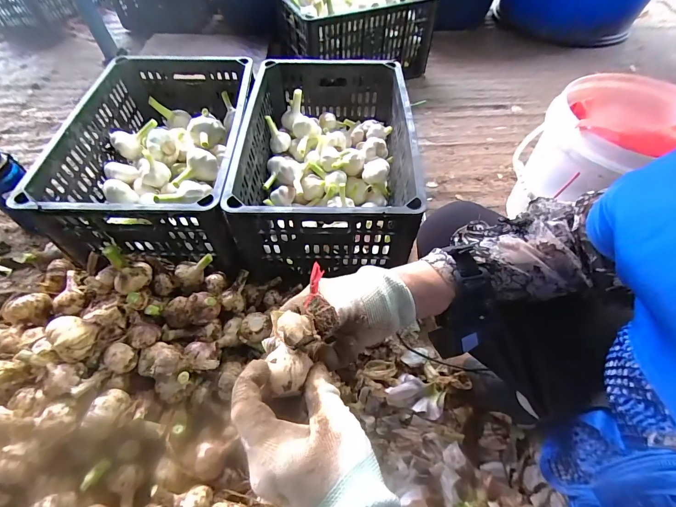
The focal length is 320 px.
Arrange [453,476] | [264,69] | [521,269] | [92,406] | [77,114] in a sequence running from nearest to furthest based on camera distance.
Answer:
[521,269] < [92,406] < [453,476] < [77,114] < [264,69]

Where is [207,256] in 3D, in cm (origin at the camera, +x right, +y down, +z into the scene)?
(-22.4, 0.4, 55.3)

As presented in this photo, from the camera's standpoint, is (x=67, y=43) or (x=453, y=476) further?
(x=67, y=43)

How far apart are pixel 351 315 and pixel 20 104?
1.24 meters

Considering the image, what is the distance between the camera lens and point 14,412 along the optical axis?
404 millimetres

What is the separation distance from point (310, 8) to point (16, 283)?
0.97 metres

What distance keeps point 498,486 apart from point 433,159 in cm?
73.2

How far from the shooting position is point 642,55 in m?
1.26

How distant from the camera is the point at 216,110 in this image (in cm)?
80.8

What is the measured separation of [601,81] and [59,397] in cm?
100.8

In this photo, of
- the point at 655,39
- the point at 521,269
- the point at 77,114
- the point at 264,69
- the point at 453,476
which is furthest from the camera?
the point at 655,39

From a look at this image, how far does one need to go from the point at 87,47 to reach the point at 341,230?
1225mm

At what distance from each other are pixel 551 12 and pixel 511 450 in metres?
1.62

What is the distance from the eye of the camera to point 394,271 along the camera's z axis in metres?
0.30

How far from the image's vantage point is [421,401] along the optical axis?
558 mm

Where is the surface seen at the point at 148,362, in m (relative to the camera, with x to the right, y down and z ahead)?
(-0.281, 0.161, 0.477)

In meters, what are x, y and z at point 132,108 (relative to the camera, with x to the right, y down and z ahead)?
(-0.453, -0.320, 0.709)

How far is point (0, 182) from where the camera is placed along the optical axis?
611mm

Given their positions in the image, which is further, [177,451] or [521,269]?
[177,451]

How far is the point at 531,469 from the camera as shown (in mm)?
519

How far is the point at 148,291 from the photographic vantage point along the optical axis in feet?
1.78

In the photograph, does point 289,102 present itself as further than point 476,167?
No

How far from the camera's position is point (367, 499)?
0.19 metres
